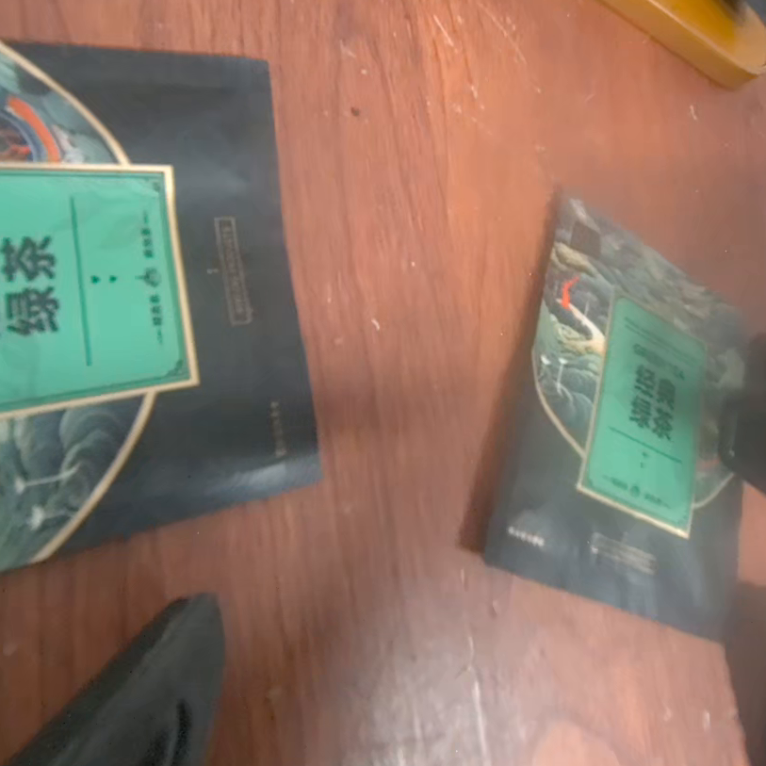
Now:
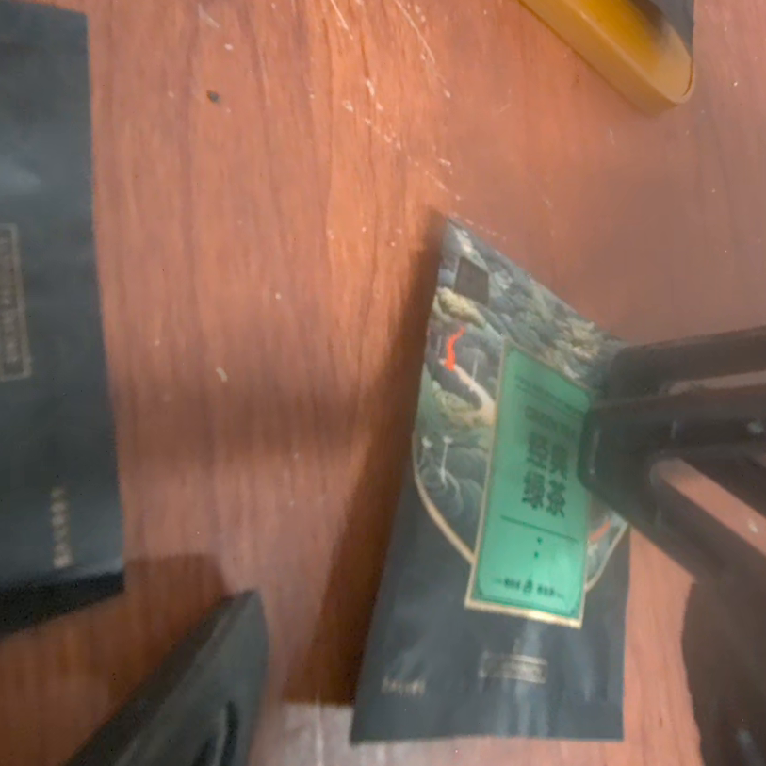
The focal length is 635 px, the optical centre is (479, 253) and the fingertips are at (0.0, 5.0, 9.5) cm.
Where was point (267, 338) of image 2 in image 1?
[407, 297]
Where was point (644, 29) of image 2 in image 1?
[720, 9]
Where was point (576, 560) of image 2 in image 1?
[682, 479]
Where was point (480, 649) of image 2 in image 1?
[591, 529]
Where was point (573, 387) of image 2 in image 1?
[684, 337]
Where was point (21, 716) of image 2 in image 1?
[261, 559]
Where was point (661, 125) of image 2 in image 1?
[743, 96]
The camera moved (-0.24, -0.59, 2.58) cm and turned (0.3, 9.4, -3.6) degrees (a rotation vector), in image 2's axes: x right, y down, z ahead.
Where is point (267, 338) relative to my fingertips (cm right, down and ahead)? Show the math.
Same point in image 1: (407, 297)
Lens distortion: small
With the camera's turn undone = (407, 297) rotated by (-0.3, -9.4, 3.6) degrees = (296, 294)
Disparity in y = 294 - 338 = -44 px
Pixels from centre = 294 - 253 = 41 px
Depth = (focal length × move down - pixels from centre × move ahead) / disparity = (635 × (-0.59) - 41 × 2.58) / (-44) = (-374.65 - 105.78) / (-44) = -480.43 / (-44) = 10.9 cm
Right of the camera = (x - centre x) × depth / focal length = (267 - 479) × 10.9 / 635 = -3.6 cm
Down from the camera = (y - centre y) × depth / focal length = (338 - 253) × 10.9 / 635 = 1.5 cm
Offset = (right, down, depth) - fingertips = (-3.6, 1.5, 10.9) - (0.0, 5.0, 9.5) = (-3.6, -3.5, 1.4) cm
Between the fingers? no
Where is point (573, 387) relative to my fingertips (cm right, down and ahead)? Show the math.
Same point in image 1: (684, 337)
Lens distortion: small
With the camera's turn undone = (684, 337) rotated by (-0.3, -9.4, 3.6) degrees = (568, 346)
Disparity in y = 346 - 387 = -41 px
Pixels from centre = 346 - 253 = 93 px
Depth = (focal length × move down - pixels from centre × move ahead) / disparity = (635 × (-0.59) - 93 × 2.58) / (-41) = (-374.65 - 239.94) / (-41) = -614.59 / (-41) = 15.0 cm
Right of the camera ≈ 2.2 cm
Down from the camera ≈ 3.0 cm
Offset = (right, down, depth) - fingertips = (2.2, 3.0, 15.0) - (0.0, 5.0, 9.5) = (2.2, -2.0, 5.5) cm
Between the fingers? no
